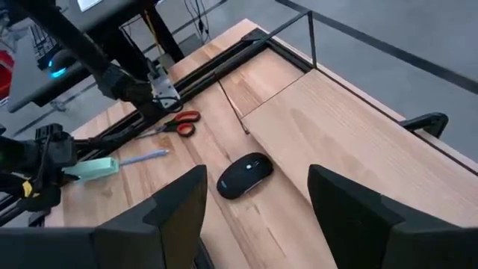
> How big is the gap between the gripper tips and the pale plank at (337, 128)?
36.4cm
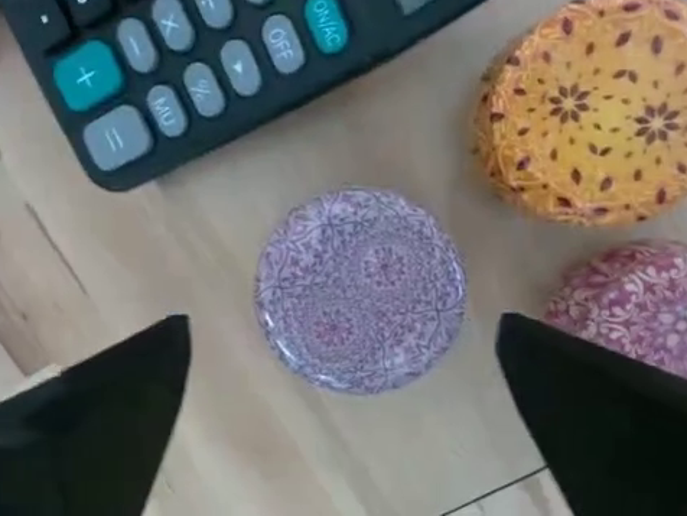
> How big is the gap between the gripper tips and the red tin at (663, 333)?
8.9cm
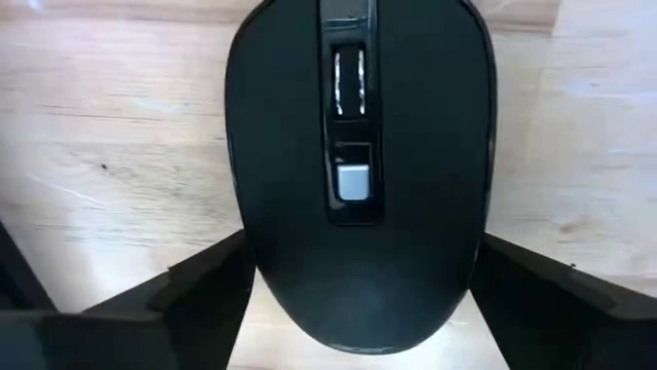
> How big is the gap between the gripper tips and the black computer mouse at (358, 122)?
4.7cm
